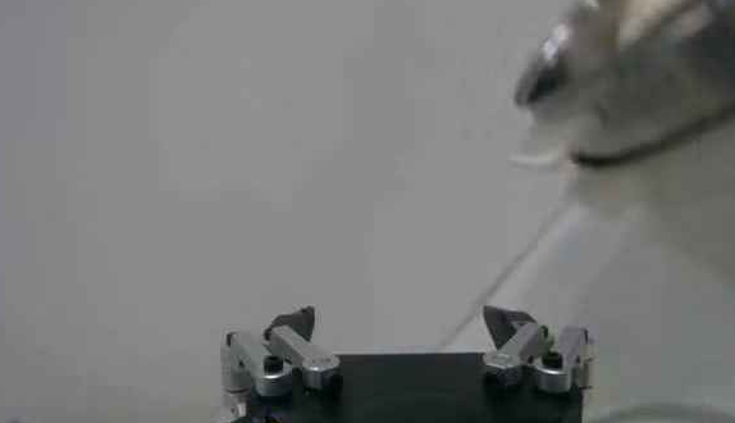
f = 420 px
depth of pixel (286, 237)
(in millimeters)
roughly 647 mm
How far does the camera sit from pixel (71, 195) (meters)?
roughly 0.63 m
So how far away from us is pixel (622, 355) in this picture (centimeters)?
roughly 38 cm
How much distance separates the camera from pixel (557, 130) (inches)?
roughly 12 in
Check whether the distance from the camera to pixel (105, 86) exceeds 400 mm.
yes
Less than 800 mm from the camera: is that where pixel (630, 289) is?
yes
